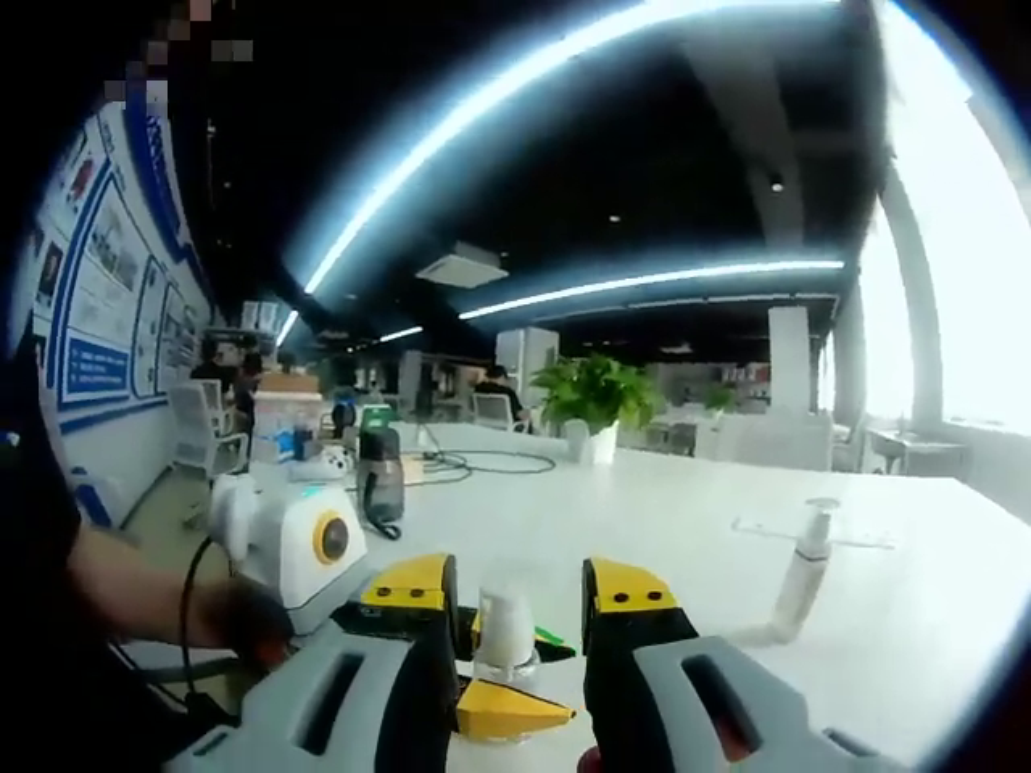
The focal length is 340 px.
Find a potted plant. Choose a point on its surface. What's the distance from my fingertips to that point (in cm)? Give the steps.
Where the fingertips would meet: at (558, 537), depth ~ 12.8 cm
Potted plant: at (596, 390), depth ~ 89.3 cm
Ahead = object depth - fingertip depth = 89.3 - 12.8 = 76.5 cm
Right of the fingertips ~ 16.6 cm
Down from the fingertips ~ -7.4 cm
Straight-line distance = sqrt(ahead**2 + right**2 + down**2) = sqrt(76.5**2 + 16.6**2 + (-7.4)**2) = 78.6 cm
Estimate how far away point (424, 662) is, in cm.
5.2
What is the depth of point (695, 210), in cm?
250.2
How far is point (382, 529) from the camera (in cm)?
40.1
